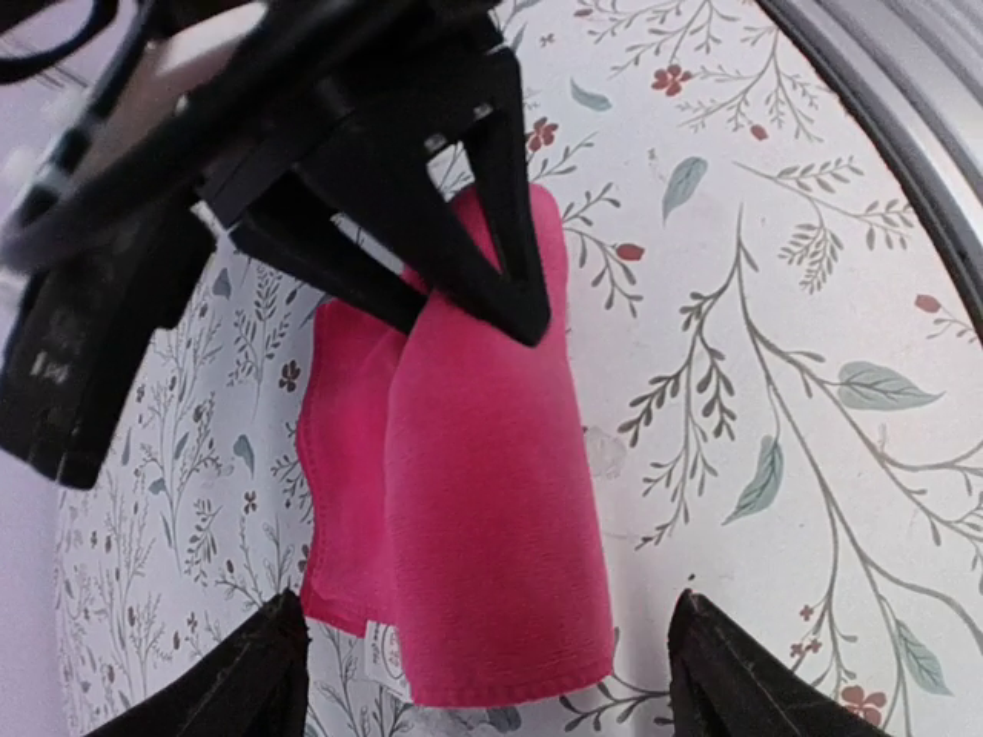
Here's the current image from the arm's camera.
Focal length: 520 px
Are you pointing at the pink towel at pixel <441, 436> closely enough that the miss is under 0.9 centimeters? -> no
Along the gripper's pointing direction, how far is the fingertip plane from the pink towel at pixel <441, 436>? -> 4.1 centimeters
